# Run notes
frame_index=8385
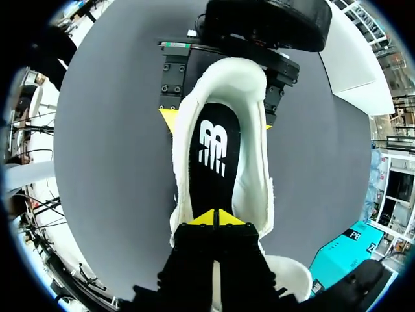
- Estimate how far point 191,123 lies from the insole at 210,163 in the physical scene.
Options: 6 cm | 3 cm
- 6 cm
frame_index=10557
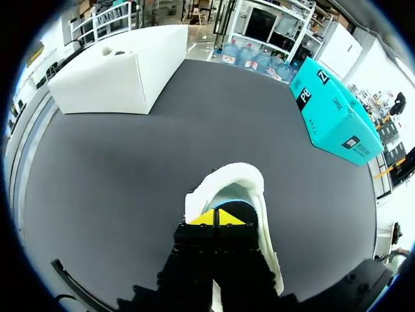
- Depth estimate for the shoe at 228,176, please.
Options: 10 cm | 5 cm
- 10 cm
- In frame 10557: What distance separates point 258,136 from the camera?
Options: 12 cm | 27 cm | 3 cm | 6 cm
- 27 cm
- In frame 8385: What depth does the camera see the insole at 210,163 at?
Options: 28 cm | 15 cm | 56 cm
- 15 cm
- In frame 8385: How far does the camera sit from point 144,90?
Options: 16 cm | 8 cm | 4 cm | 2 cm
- 16 cm
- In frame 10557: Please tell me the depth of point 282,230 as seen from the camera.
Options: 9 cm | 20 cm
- 20 cm
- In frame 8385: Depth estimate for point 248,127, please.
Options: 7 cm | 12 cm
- 12 cm
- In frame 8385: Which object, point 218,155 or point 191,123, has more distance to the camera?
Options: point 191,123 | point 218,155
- point 218,155
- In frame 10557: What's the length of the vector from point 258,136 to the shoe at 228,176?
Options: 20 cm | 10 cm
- 20 cm
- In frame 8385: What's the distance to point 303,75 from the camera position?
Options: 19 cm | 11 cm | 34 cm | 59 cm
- 19 cm
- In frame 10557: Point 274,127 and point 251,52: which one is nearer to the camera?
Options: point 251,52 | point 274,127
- point 274,127
